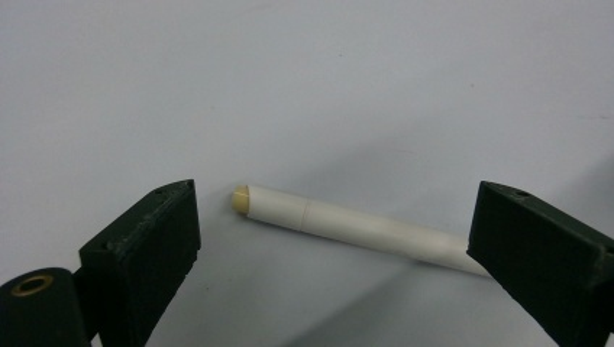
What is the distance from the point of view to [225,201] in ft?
0.429

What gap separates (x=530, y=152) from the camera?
0.146 metres

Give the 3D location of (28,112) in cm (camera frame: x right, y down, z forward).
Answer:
(-13.3, -2.9, 14.9)

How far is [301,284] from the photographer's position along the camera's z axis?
117 millimetres

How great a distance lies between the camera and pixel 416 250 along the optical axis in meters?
0.115

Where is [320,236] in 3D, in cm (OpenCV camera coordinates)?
(0.5, 2.4, 12.1)

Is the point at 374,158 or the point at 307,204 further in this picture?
the point at 374,158

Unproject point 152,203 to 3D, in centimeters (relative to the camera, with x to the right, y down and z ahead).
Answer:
(-3.8, 0.7, 7.7)

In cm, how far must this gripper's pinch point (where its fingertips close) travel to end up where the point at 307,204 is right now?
1.2

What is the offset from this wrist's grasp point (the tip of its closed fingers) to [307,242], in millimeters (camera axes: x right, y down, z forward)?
(-9, 20, 11)

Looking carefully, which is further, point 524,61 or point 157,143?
point 524,61

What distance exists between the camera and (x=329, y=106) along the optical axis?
155mm

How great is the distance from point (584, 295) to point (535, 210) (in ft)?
0.063

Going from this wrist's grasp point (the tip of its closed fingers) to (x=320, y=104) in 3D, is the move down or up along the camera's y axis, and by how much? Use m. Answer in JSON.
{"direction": "up", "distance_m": 0.041}

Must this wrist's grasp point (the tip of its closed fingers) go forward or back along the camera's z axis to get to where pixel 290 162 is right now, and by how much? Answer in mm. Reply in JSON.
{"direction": "forward", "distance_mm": 27}

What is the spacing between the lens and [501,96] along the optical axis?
0.526 ft

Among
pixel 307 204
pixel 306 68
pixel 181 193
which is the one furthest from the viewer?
pixel 306 68

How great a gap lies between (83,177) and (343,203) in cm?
11.2

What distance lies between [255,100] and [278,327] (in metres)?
0.102

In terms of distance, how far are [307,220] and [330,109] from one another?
0.062 metres

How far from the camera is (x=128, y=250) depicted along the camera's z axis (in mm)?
61

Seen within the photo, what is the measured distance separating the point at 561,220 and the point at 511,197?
0.47 inches

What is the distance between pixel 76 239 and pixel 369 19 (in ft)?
0.602

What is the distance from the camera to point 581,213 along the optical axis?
13.3 cm

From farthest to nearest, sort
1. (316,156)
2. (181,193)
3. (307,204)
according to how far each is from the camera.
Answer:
(316,156), (307,204), (181,193)

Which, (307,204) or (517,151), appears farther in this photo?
(517,151)

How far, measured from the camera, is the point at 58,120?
147 millimetres
